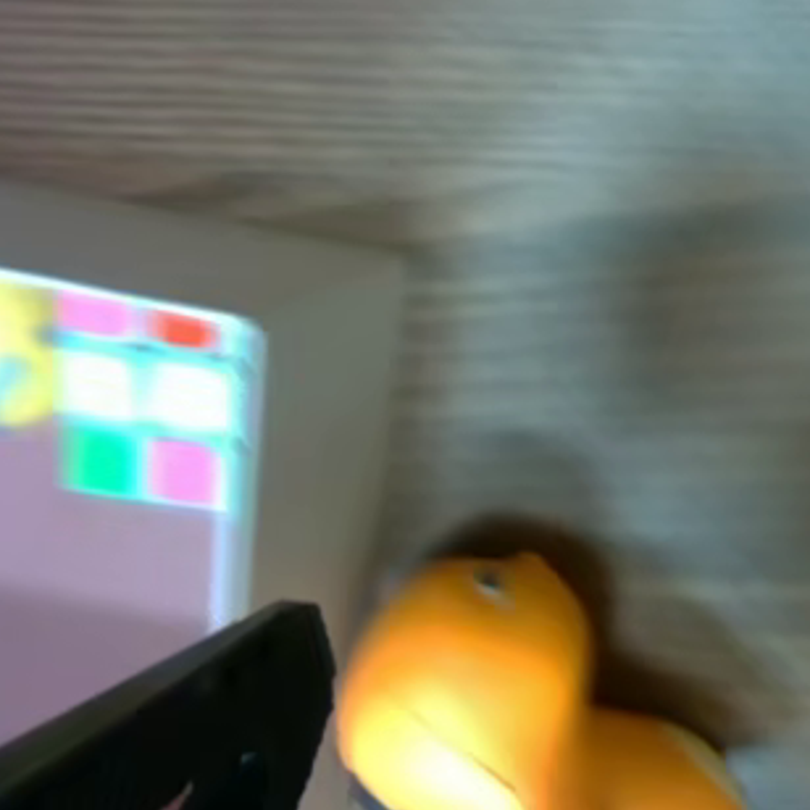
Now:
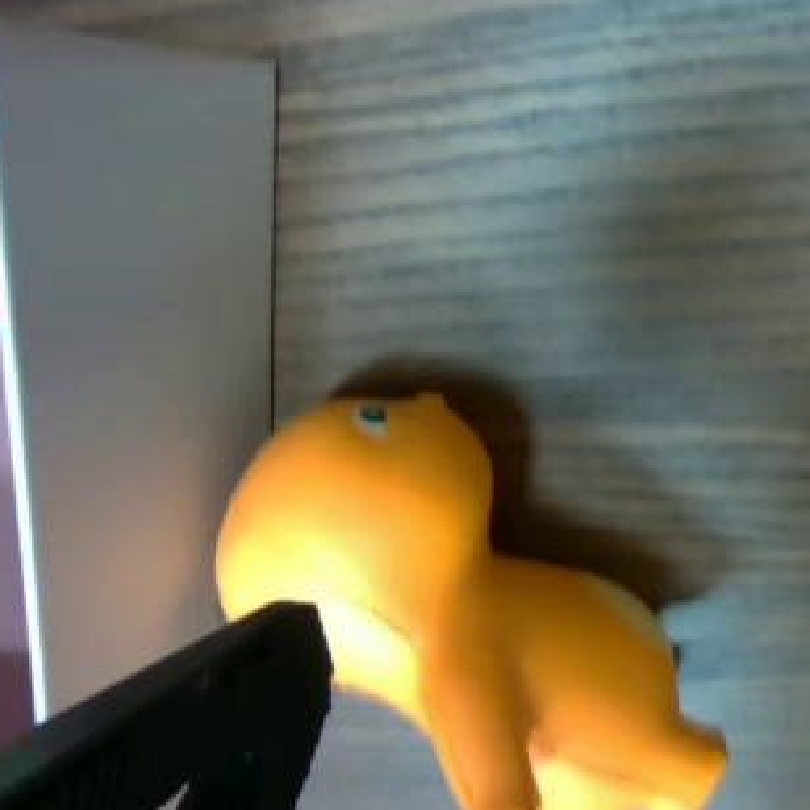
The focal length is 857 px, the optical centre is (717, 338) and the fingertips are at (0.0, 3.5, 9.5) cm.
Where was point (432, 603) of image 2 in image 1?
[538, 757]
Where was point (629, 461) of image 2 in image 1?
[702, 615]
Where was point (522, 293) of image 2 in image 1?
[609, 460]
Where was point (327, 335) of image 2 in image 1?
[437, 492]
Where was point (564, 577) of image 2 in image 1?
[645, 725]
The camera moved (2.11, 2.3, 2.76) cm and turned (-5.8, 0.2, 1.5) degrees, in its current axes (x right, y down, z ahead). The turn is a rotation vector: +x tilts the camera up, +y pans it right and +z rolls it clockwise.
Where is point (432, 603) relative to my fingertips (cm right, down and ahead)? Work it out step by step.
In image 1: (538, 757)
Lens distortion: small
Without the rotation = (538, 757) rotated by (5.8, -0.2, -1.5) degrees = (552, 659)
Disparity in x = 552 - 432 = 120 px
Pixels from centre = 552 - 717 = -165 px
Depth = (focal length * move right - pixels from centre * move ahead) / disparity = (857 * 2.11 - (-165) * 2.76) / 120 = (1808.27 - (-455.4)) / 120 = 2263.67 / 120 = 18.9 cm
Right of the camera = (x - centre x) * depth / focal length = (432 - 717) * 18.9 / 857 = -6.3 cm
Down from the camera = (y - centre y) * depth / focal length = (603 - 338) * 18.9 / 857 = 5.8 cm
From the fingertips = (right, down, depth) - fingertips = (-6.3, 5.8, 18.9) - (0.0, 3.5, 9.5) = (-6.3, 2.3, 9.4) cm
Between the fingers? no
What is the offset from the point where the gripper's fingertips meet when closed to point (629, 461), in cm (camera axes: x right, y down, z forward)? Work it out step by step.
In image 1: (702, 615)
Lens distortion: small
Without the rotation = (702, 615) rotated by (5.8, -0.2, -1.5) degrees = (705, 522)
Disparity in x = 705 - 629 = 76 px
Pixels from centre = 705 - 717 = -12 px
Depth = (focal length * move right - pixels from centre * move ahead) / disparity = (857 * 2.11 - (-12) * 2.76) / 76 = (1808.27 - (-33.12)) / 76 = 1841.39 / 76 = 24.2 cm
Right of the camera = (x - centre x) * depth / focal length = (629 - 717) * 24.2 / 857 = -2.5 cm
Down from the camera = (y - centre y) * depth / focal length = (461 - 338) * 24.2 / 857 = 3.5 cm
From the fingertips = (right, down, depth) - fingertips = (-2.5, 3.5, 24.2) - (0.0, 3.5, 9.5) = (-2.5, 0.0, 14.7) cm
Between the fingers? no
